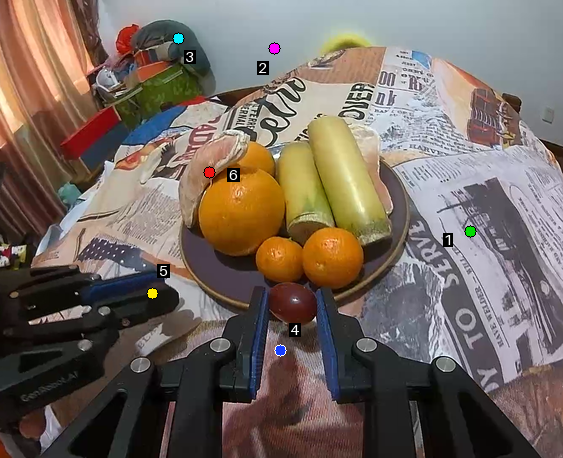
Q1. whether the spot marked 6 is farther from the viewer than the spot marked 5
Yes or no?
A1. Yes

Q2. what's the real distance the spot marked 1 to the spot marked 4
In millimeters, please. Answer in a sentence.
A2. I get 168 mm.

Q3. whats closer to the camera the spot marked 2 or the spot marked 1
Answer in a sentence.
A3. I'd say the spot marked 1.

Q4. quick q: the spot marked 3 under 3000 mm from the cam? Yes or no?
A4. Yes

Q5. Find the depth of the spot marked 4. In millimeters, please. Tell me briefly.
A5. Somewhere near 145 mm.

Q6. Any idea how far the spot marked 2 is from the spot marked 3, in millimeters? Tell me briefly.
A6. roughly 598 mm

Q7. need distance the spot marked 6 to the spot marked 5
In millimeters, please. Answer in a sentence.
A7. My estimate is 94 mm.

